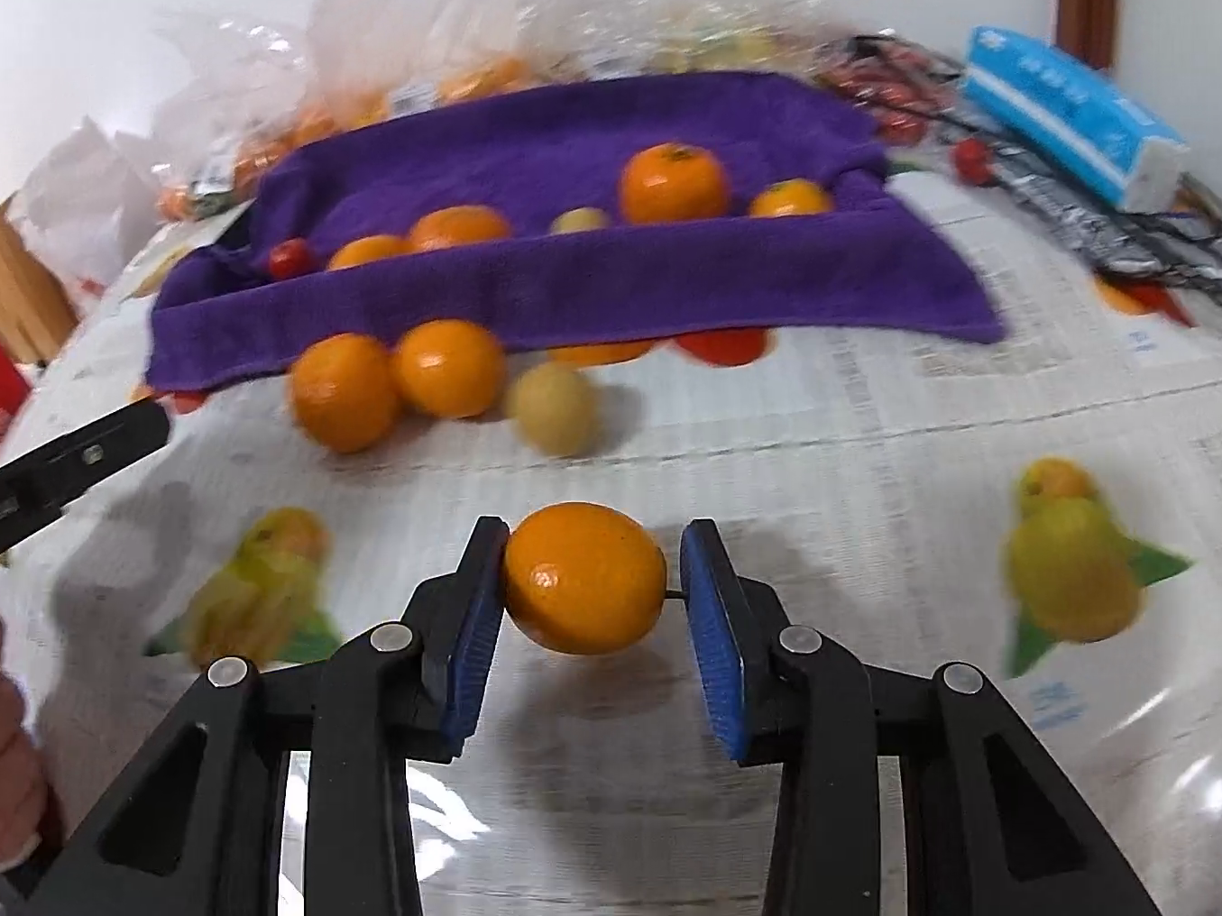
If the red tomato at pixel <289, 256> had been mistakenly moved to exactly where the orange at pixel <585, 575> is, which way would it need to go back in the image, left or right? left
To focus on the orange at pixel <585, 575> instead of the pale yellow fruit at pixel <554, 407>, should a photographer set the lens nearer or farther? nearer
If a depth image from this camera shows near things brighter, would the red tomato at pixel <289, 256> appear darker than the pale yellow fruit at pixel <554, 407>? yes
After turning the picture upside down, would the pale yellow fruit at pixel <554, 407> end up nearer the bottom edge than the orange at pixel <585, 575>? yes
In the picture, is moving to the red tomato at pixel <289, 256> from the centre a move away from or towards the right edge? away from
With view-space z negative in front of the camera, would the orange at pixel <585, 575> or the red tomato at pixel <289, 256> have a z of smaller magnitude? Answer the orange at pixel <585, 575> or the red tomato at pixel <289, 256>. the orange
